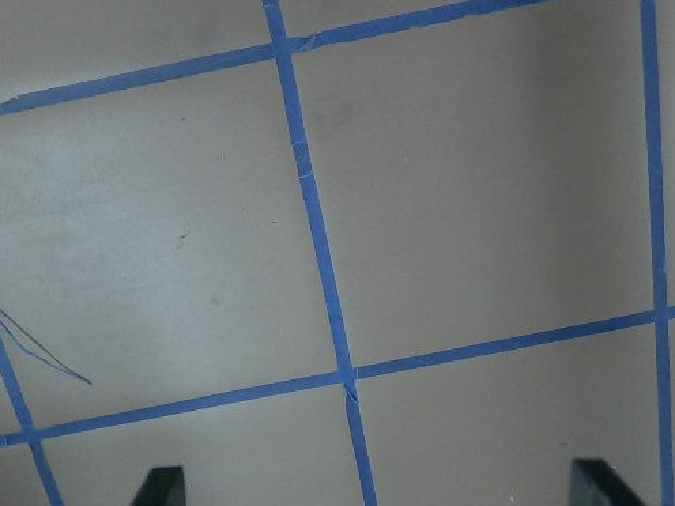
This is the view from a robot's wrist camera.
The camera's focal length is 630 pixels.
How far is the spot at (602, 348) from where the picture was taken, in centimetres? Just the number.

49

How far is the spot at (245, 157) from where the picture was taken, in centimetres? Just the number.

43

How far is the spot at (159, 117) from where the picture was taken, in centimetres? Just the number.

42

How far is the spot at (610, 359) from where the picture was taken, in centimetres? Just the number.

49

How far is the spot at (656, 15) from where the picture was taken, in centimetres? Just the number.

42

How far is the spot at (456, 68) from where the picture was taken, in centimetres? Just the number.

42

